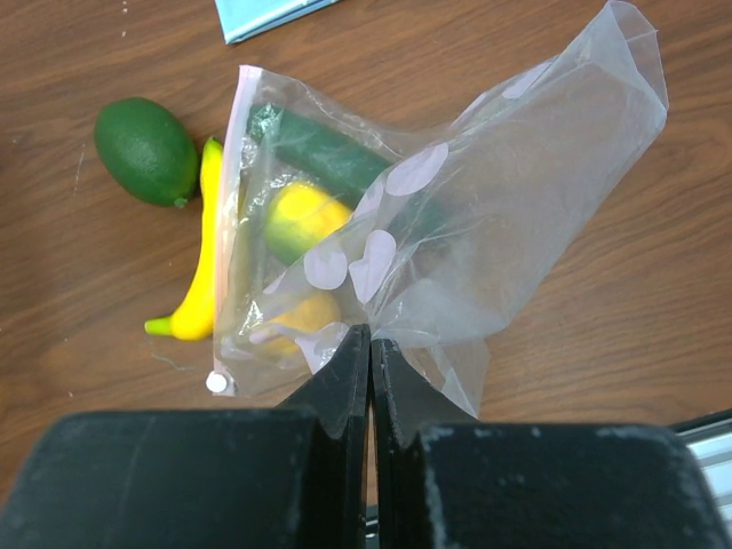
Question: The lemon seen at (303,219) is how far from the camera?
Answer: 28.2 centimetres

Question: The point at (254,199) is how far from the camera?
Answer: 30.8 centimetres

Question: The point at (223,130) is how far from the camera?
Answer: 36.4 centimetres

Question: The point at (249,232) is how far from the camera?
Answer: 30.5 centimetres

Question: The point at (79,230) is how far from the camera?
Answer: 38.0 centimetres

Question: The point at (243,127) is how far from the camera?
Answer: 31.7 centimetres

